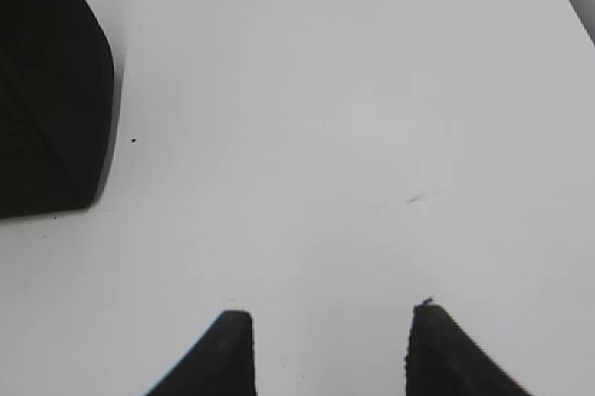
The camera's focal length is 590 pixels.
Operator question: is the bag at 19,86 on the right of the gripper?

no

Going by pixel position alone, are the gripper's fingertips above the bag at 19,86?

no

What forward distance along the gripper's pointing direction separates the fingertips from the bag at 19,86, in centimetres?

about 19.5 centimetres

